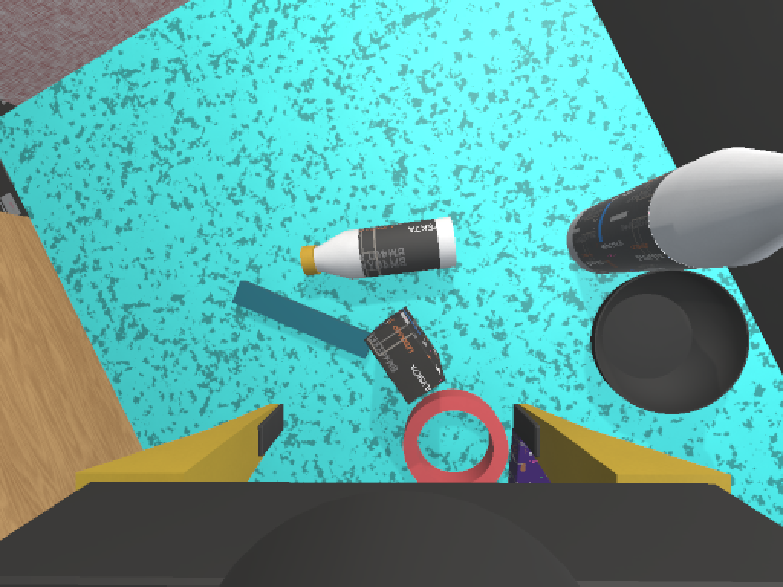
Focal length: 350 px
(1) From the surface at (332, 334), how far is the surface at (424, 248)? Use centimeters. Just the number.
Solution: 13.3
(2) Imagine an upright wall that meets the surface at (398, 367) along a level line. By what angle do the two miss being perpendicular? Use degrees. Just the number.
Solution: 0
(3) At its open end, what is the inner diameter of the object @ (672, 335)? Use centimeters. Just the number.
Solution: 12.9
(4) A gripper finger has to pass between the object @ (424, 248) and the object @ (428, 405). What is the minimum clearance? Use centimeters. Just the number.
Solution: 12.8
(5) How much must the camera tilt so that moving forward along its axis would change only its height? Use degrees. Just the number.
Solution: 5
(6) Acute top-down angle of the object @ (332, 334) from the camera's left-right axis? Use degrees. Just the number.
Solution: 22
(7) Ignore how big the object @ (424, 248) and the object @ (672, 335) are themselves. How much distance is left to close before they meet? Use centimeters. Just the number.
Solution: 13.8
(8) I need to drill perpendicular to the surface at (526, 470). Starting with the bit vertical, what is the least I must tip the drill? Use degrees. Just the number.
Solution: 1
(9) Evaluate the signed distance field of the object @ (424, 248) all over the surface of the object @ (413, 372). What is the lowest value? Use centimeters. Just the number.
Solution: 3.4
